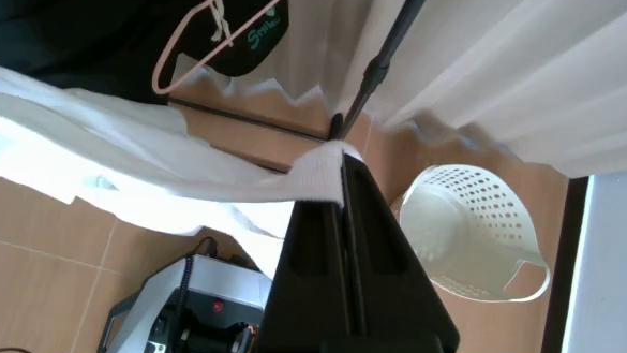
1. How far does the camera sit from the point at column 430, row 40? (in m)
0.828 m
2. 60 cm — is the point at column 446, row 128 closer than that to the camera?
no
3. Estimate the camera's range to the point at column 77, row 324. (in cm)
120.4 cm
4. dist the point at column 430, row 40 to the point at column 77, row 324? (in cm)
144.5 cm
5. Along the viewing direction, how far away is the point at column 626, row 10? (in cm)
55.4 cm
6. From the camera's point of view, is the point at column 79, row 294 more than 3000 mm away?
no
